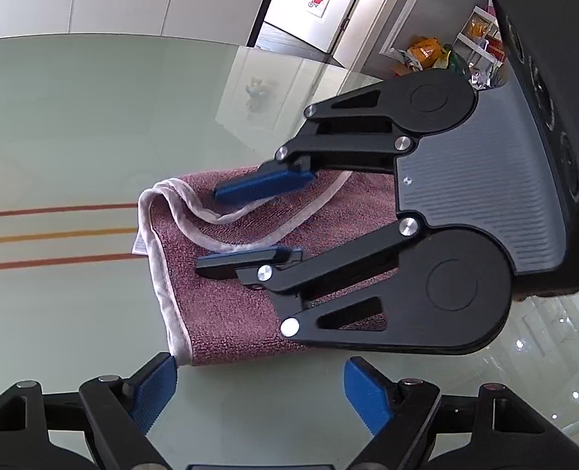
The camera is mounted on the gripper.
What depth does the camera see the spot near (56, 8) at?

It's 1.03 m away.

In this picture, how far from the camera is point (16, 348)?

Approximately 0.11 m.

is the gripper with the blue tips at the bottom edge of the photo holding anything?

no, nothing between its fingers

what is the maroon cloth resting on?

the maroon cloth is on a smooth, shiny pale green-grey table.

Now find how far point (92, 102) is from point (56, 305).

Straight line: 0.18 m.

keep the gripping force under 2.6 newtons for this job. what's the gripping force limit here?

2.6 newtons

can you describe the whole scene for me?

a maroon cloth with pale trim lies folded on a shiny table, with a big black and grey robot gripper reaching over it from the right. another gripper's blue-tipped fingers show along the bottom edge, and red and yellow stripes run across the left side. white panels and a shelf of colourful packages are in the background.

